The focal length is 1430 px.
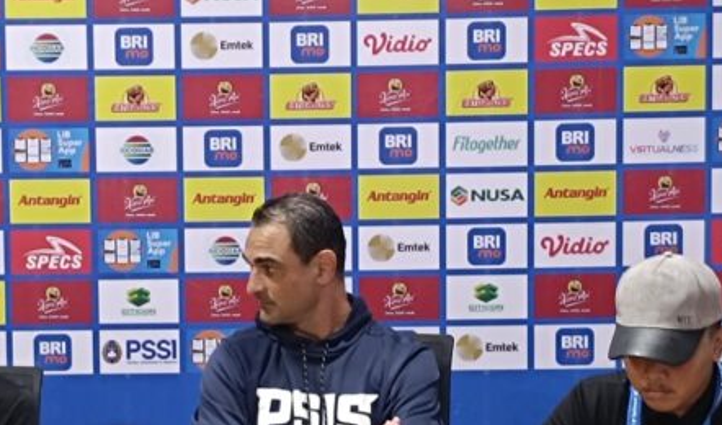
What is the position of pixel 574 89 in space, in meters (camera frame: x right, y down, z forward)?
(0.62, -0.36, 4.23)

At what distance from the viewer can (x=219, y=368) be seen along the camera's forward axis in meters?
3.27

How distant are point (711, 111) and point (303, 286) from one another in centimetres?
158

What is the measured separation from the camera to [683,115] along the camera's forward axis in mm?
4256

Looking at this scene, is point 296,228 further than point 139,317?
No

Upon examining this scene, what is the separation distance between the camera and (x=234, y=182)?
13.8ft

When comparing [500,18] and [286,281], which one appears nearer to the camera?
[286,281]

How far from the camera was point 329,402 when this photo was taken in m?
3.25

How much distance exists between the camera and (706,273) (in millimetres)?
2762

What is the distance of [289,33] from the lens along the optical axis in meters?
4.18

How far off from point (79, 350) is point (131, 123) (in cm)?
70

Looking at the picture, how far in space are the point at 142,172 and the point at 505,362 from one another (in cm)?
122

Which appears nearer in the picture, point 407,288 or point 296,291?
point 296,291

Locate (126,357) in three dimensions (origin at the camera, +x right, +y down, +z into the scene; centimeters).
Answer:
(-70, 43, 423)

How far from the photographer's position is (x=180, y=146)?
13.7 ft

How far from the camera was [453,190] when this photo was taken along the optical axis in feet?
13.9

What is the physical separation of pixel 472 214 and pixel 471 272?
17 centimetres

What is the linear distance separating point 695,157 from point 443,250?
2.56ft

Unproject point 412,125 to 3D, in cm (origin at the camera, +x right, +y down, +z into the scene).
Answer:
(15, -26, 421)

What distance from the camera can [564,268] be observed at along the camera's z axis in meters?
4.27

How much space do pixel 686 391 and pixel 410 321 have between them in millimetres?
1557
